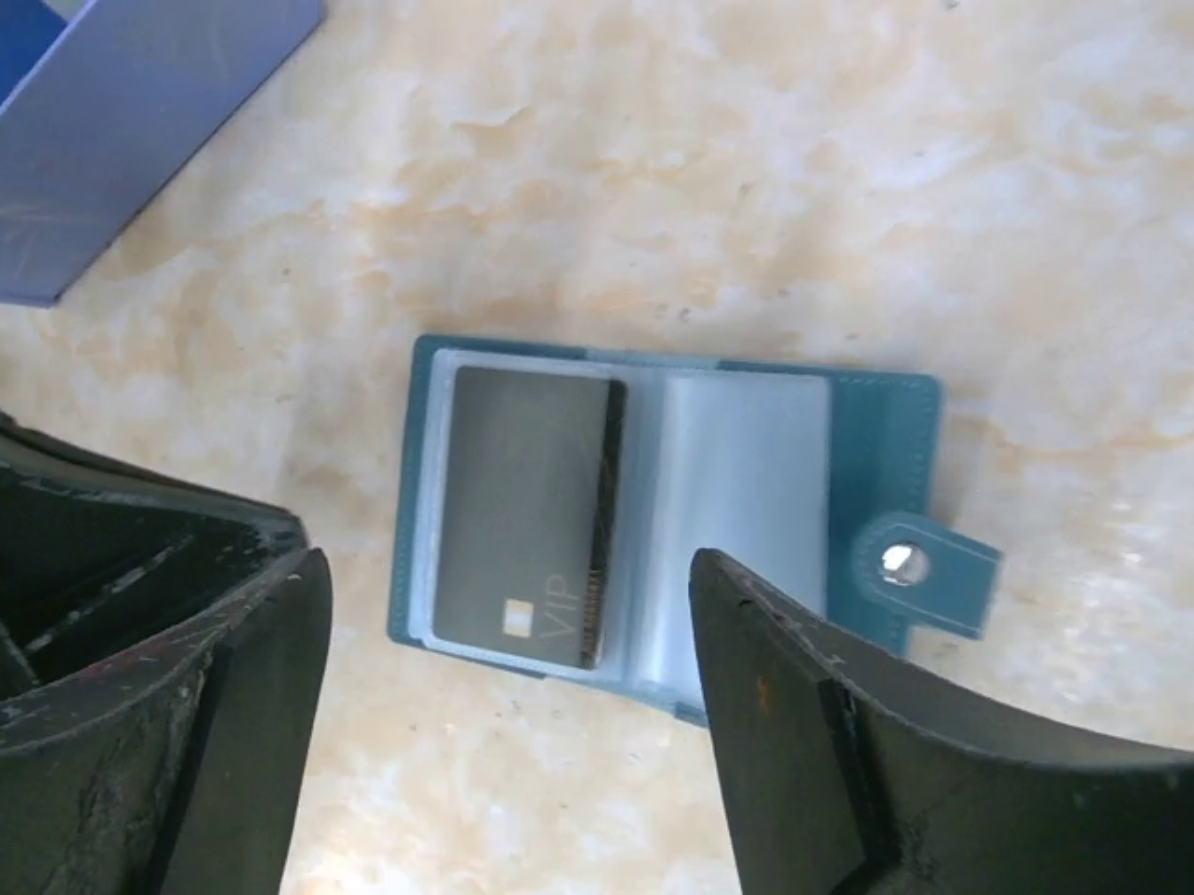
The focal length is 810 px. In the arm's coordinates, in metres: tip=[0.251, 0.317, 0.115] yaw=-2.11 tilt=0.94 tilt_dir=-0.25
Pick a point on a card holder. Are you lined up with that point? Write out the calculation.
Card holder: at (760, 461)
Where the gripper would land, going straight down: (627, 531)
Offset right in the image: about 0.038 m
Offset up in the image: about 0.019 m
Image right, in the arm's axes = (cos(yaw), sin(yaw)) = (cos(-2.11), sin(-2.11)) = (-0.513, -0.858)
Image up, in the arm's axes = (-sin(yaw), cos(yaw)) = (0.858, -0.513)
Move = offset right * image right + offset up * image up = 0.038 * (-0.513, -0.858) + 0.019 * (0.858, -0.513) = (-0.003, -0.042) m
New position = tip + move = (0.251, 0.317) + (-0.003, -0.042) = (0.248, 0.275) m
Distance to move = sqrt((-0.003)^2 + (-0.042)^2) = 0.042 m
Lined up (within 0.02 m)? 0.042 >= 0.02, so no
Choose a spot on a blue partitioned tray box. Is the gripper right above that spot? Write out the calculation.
Blue partitioned tray box: at (73, 101)
Where the gripper would land, going straight down: (627, 531)
Offset right in the image: about -0.161 m
Offset up in the image: about 0.129 m
Image right, in the arm's axes = (cos(yaw), sin(yaw)) = (cos(-2.11), sin(-2.11)) = (-0.513, -0.858)
Image up, in the arm's axes = (-sin(yaw), cos(yaw)) = (0.858, -0.513)
Move = offset right * image right + offset up * image up = -0.161 * (-0.513, -0.858) + 0.129 * (0.858, -0.513) = (0.193, 0.072) m
New position = tip + move = (0.251, 0.317) + (0.193, 0.072) = (0.444, 0.389) m
Distance to move = sqrt(0.193^2 + 0.072^2) = 0.206 m
Lined up (within 0.02 m)? 0.206 >= 0.02, so no
